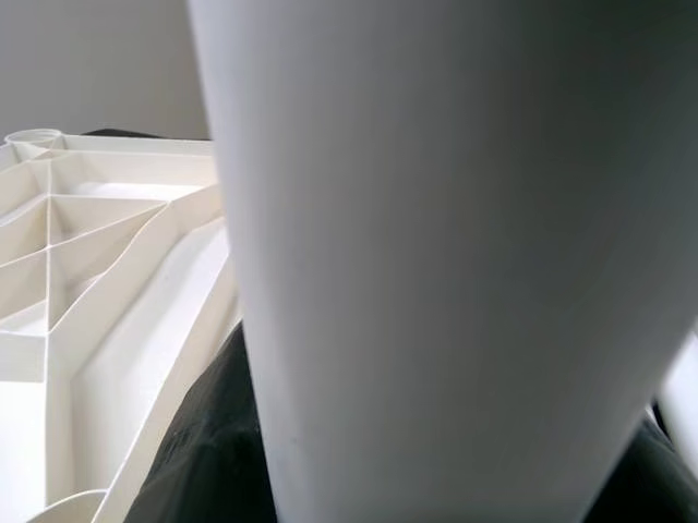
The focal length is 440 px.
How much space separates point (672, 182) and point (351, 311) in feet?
0.11

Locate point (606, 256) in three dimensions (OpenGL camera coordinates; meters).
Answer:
(0.026, 0.000, -0.045)

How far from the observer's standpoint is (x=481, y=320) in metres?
0.05

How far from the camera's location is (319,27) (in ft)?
0.12

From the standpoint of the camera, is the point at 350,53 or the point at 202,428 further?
the point at 202,428

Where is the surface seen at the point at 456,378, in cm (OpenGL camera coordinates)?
(1.2, -1.4, -5.1)

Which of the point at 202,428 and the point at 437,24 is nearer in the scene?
the point at 437,24

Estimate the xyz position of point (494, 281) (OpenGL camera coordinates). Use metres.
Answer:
(0.015, -0.003, -0.045)

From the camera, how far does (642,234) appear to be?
0.146ft

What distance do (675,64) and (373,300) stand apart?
3.5 cm

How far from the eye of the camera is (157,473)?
0.06 meters

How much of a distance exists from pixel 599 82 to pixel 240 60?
0.109ft

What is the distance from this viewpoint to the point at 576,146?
0.04m

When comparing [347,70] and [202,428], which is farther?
[202,428]

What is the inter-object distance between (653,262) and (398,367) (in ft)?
0.10

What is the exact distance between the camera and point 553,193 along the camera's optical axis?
0.135 ft

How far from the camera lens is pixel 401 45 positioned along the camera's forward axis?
3.7 cm

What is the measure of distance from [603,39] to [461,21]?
1.2 centimetres

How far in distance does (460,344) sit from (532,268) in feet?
0.04

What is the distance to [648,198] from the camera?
43 mm

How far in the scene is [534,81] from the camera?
0.04 m
